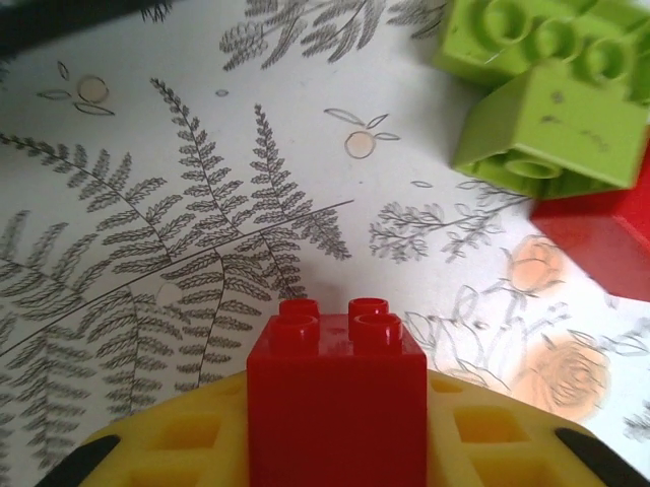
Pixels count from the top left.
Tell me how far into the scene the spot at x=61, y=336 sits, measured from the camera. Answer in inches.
4.1 inches
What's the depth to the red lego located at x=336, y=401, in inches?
2.7 inches
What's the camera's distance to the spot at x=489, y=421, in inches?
2.6 inches
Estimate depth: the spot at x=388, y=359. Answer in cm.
6.9 centimetres
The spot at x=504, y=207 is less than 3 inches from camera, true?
no
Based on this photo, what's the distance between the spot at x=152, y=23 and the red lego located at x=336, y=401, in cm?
10.6 centimetres
